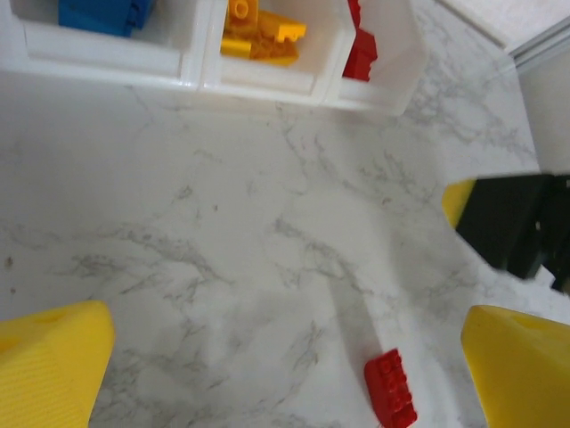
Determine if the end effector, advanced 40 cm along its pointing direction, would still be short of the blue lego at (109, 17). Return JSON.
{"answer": false}
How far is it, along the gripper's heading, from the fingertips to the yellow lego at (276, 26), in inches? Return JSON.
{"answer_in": 10.7}
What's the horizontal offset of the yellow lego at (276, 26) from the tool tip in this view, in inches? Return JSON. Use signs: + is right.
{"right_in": -0.5}
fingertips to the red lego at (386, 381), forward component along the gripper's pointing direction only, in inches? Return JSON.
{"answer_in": 4.7}
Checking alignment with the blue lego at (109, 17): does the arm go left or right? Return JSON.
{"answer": "left"}
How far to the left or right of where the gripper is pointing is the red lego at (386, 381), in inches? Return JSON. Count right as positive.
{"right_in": 3.3}
